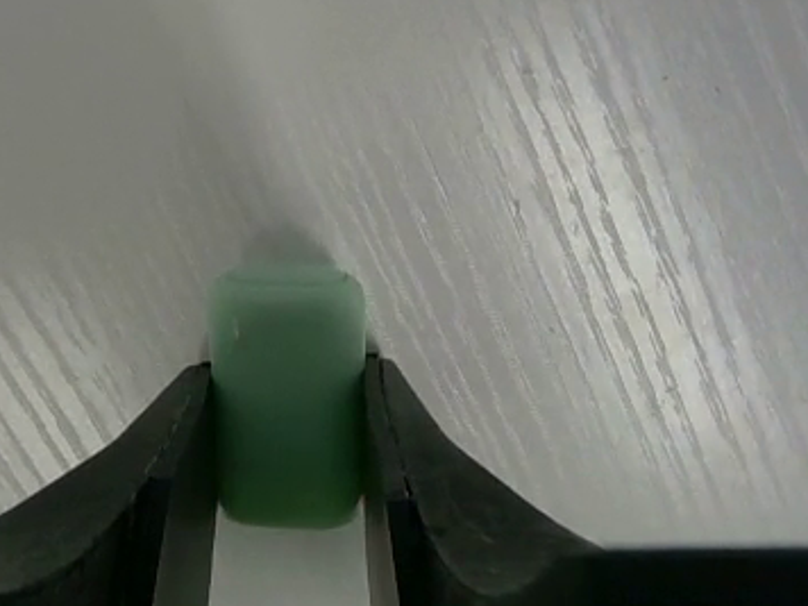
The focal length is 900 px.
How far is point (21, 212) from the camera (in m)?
0.14
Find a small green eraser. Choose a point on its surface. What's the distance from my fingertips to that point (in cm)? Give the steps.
Where the fingertips would meet: pixel (293, 381), depth ≈ 14.9 cm
Small green eraser: pixel (289, 323), depth ≈ 13.4 cm
Forward = object depth - fingertip depth = 13.4 - 14.9 = -1.5 cm
Right of the fingertips ≈ 0.0 cm
Down from the fingertips ≈ -1.1 cm
Straight-line distance = √(forward² + right² + down²) = √((-1.5)² + 0.0² + (-1.1)²) = 1.9 cm
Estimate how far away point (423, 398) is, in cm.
15.1
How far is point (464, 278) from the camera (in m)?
0.15
